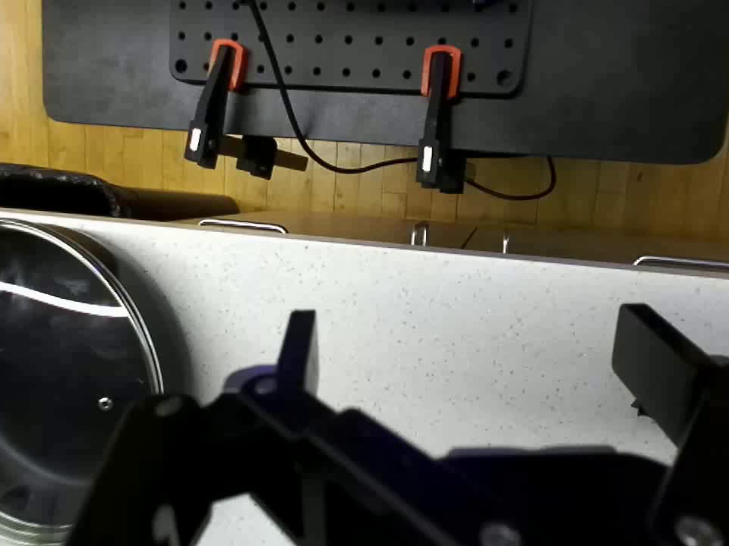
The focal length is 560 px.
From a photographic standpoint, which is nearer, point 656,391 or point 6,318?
point 656,391

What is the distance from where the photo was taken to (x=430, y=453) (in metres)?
0.447

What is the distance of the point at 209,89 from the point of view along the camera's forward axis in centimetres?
47.5

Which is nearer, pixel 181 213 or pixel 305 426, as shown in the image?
pixel 305 426

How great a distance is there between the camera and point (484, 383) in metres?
0.430

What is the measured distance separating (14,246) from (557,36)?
47.8cm

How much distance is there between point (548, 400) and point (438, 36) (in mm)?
297

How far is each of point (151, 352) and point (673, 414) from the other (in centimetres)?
38.0

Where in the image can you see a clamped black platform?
[358, 57]

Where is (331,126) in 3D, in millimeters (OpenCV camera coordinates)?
(-29, -129, 488)

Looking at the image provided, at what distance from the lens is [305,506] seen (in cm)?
10.0

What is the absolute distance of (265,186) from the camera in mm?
1452

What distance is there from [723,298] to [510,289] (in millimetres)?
142

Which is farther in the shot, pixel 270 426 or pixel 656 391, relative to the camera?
pixel 656 391

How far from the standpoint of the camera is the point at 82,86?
1.801 ft

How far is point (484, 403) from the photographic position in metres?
0.432

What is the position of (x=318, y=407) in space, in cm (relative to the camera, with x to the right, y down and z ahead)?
(-0.9, 2.6, 10.6)

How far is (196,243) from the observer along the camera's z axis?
1.552ft
